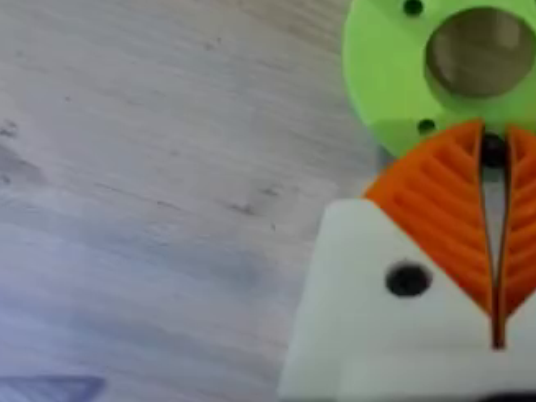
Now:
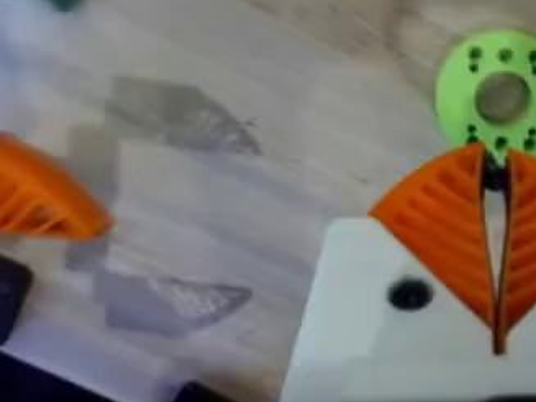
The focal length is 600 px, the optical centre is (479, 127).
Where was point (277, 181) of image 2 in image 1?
[96, 225]
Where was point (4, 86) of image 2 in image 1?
out of view
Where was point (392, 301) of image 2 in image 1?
on the gripper
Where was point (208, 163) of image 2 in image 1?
out of view
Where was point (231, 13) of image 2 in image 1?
out of view
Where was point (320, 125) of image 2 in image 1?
[143, 127]
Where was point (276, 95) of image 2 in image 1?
[42, 81]
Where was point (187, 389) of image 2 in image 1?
out of view
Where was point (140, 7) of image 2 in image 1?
out of view
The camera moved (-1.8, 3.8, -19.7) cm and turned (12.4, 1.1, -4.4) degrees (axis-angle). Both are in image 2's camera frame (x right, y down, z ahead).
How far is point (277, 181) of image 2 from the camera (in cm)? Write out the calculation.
Match in image 1: (96, 225)
Lens distortion: small
With the camera's turn undone = (96, 225) rotated by (-12.4, -1.1, 4.4) degrees = (45, 334)
Shift in x = 45 - 277 = -232 px
Pixels from centre = 45 - 479 = -434 px
Depth = (focal length * move right - pixels from centre * move ahead) / shift = (600 * (-1.8) - (-434) * (-19.7)) / (-232) = (-1080 - 8549.8) / (-232) = -9629.8 / (-232) = 41.5 cm
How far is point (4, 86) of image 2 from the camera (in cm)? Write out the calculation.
Match in image 1: out of view, so can't triangulate
Depth by eye: about 39.2 cm
